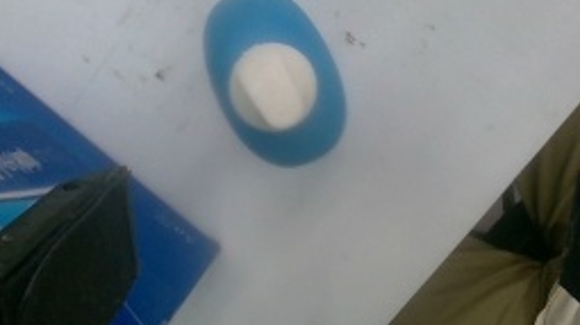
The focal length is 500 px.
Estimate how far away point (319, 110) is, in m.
0.194
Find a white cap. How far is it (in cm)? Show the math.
Location: (271, 73)
Edge pixels: (230, 87), (317, 87)
Span in pixels = 317 - 230 = 87 px
True span: about 3.2 cm
Distance from the camera = focal length * true span / span in pixels = 500 * 3.2 / 87 = 18.4 cm
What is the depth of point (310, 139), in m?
0.202
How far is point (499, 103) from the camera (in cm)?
36.8
